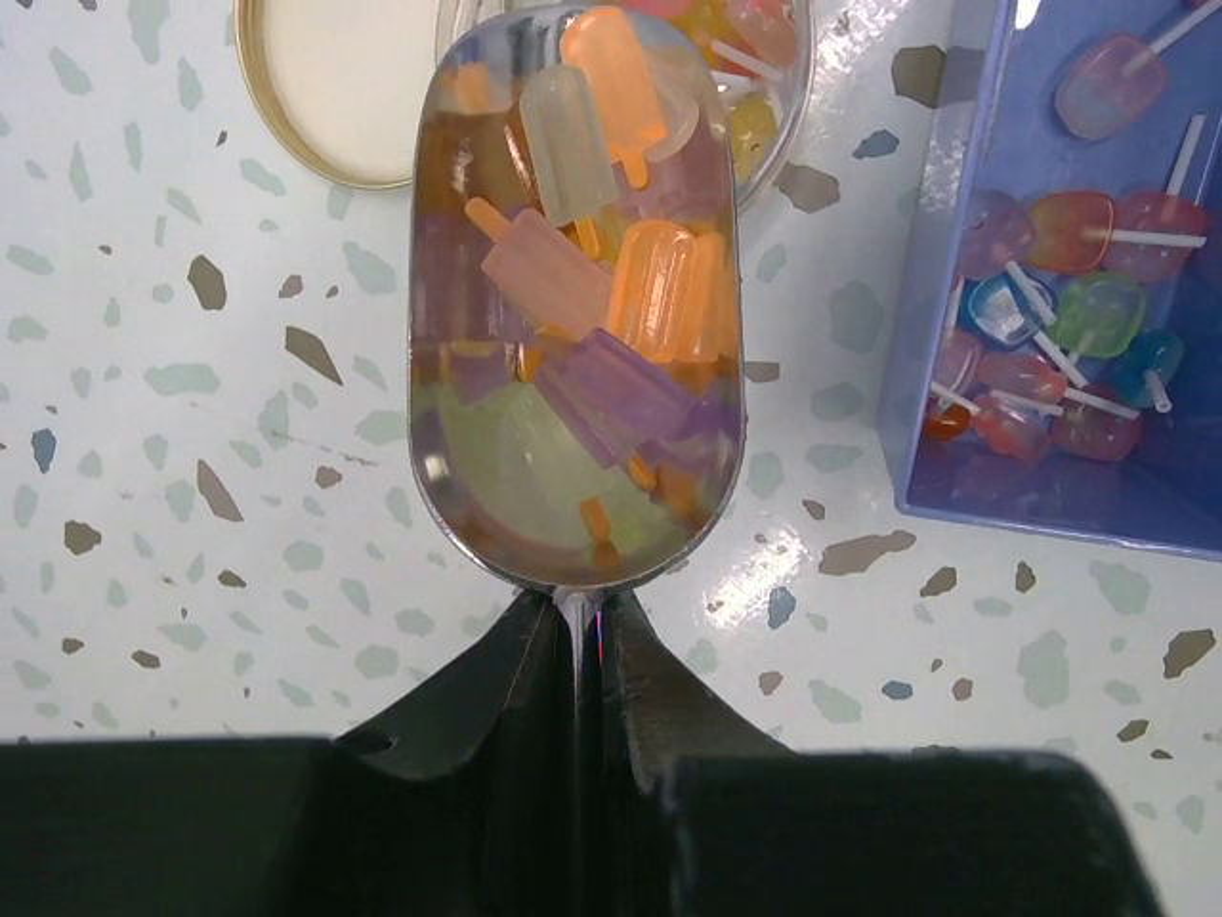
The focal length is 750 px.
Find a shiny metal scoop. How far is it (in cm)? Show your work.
Pixel: (506, 478)
Edge pixels: (411, 298), (737, 298)
Size in pixels = 737 − 411 = 326 px
Real size ≈ 5.5 cm
Depth = focal length × real size / size in pixels = 750 × 5.5 / 326 = 12.7 cm
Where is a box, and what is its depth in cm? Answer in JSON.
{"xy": [1003, 142], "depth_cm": 19.7}
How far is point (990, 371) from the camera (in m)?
0.203
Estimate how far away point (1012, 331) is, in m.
0.201
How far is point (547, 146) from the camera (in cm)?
13.3
